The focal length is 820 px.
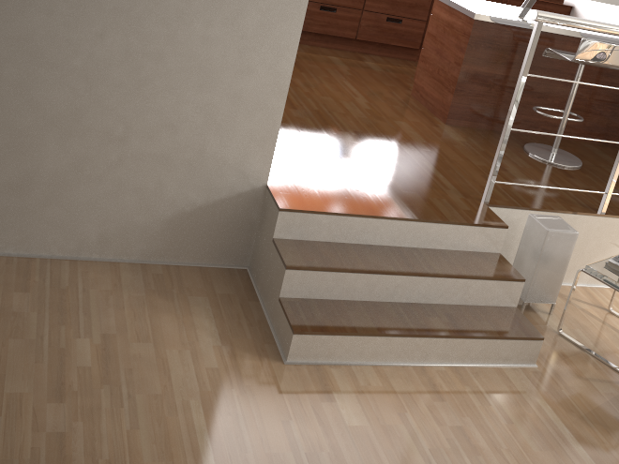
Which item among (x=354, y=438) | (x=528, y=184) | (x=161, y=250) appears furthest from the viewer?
(x=528, y=184)

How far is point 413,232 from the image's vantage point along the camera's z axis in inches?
157

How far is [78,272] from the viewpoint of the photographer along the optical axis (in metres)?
3.76

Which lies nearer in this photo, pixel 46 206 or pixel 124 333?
pixel 124 333

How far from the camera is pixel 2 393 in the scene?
9.78 feet

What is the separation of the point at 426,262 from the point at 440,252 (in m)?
0.17

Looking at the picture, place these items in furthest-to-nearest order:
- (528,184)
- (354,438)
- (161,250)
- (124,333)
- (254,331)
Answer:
(528,184)
(161,250)
(254,331)
(124,333)
(354,438)

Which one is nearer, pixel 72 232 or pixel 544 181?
pixel 72 232

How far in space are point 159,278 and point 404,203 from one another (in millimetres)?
1232

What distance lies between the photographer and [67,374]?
3141 millimetres

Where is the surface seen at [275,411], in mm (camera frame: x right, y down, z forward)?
(-126, 652, 3223)

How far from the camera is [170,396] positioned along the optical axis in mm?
3160

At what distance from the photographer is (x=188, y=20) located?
3454 millimetres

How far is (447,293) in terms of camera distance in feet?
12.8

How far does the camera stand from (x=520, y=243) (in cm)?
436

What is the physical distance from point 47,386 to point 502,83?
12.1 ft

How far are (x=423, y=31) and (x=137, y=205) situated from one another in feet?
13.2

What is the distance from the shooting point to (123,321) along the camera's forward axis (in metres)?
3.50

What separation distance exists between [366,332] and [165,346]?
825mm

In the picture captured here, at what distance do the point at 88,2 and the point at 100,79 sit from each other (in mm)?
340

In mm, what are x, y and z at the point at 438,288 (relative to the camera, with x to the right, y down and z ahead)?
(594, 251, 3875)

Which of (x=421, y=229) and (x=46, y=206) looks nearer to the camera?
(x=46, y=206)

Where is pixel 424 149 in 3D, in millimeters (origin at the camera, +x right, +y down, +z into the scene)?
(696, -497, 4958)
